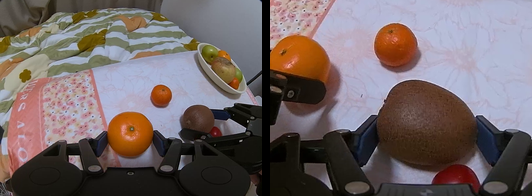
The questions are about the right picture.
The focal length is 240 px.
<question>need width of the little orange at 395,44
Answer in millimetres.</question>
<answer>approximately 36 mm</answer>
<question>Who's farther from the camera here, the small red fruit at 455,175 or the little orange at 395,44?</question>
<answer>the little orange</answer>
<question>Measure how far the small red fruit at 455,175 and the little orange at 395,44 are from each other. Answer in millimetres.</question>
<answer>approximately 108 mm</answer>
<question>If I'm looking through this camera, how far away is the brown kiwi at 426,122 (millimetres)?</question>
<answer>approximately 122 mm</answer>
